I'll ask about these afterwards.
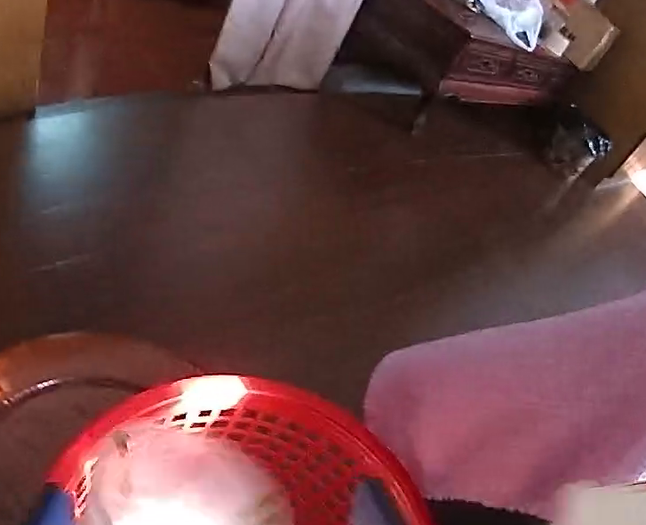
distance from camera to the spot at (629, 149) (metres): 2.2
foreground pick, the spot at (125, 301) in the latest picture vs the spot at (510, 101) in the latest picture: spot at (125, 301) in the latest picture
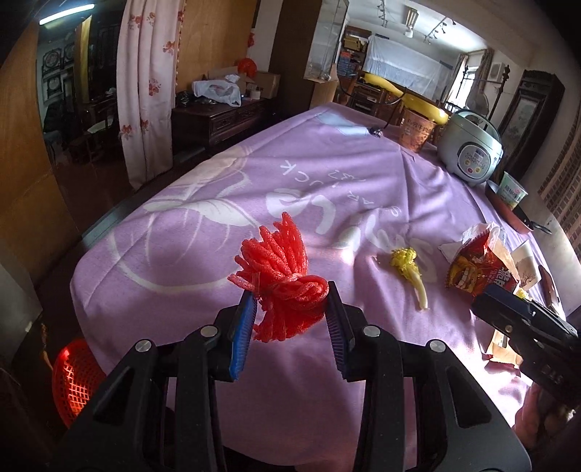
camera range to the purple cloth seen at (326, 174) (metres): 0.3
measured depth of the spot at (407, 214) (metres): 0.3
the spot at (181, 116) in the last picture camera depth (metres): 1.4
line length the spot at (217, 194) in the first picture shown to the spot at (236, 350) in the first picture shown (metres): 0.4
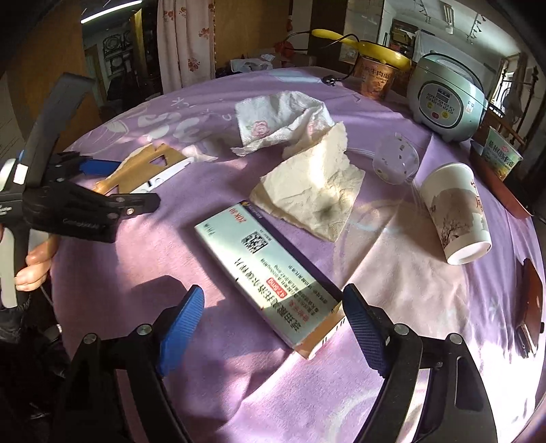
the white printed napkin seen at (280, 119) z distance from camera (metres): 0.2
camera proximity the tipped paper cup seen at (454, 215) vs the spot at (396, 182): tipped paper cup seen at (454, 215)
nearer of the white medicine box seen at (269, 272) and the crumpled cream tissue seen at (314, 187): white medicine box
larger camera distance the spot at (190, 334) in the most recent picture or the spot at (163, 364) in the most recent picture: spot at (190, 334) in the most recent picture
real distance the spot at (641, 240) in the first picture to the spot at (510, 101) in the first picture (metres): 0.9
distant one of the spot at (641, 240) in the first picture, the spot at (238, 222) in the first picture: spot at (641, 240) in the first picture
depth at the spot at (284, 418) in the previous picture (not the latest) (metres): 0.1
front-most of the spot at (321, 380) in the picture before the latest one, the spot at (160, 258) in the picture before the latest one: spot at (321, 380) in the picture before the latest one
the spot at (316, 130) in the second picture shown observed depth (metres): 0.5
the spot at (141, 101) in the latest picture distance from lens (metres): 2.4
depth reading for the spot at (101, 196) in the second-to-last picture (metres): 1.4
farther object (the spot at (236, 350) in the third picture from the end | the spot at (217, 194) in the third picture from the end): spot at (217, 194) in the third picture from the end
